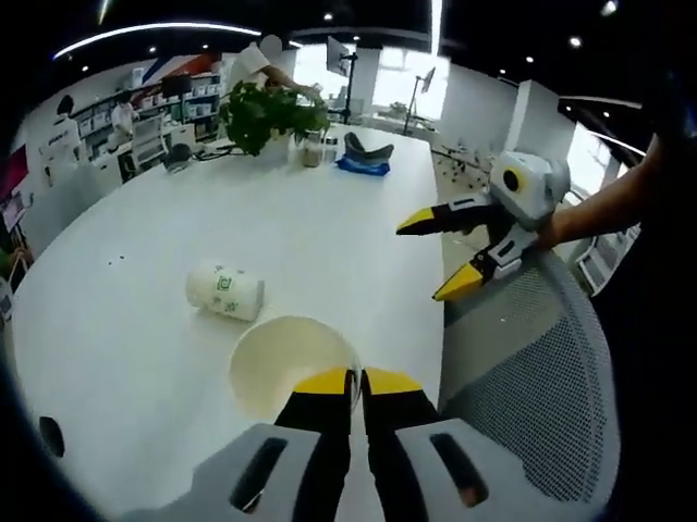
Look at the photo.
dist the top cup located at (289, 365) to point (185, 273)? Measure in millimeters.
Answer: About 301 mm
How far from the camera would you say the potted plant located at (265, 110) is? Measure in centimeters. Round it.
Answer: About 54 cm
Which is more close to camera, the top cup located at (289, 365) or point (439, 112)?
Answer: The top cup located at (289, 365)
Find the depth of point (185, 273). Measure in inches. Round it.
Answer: About 12 in
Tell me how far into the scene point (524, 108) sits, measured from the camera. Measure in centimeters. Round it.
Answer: About 299 cm
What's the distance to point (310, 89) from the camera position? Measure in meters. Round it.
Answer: About 0.59 m
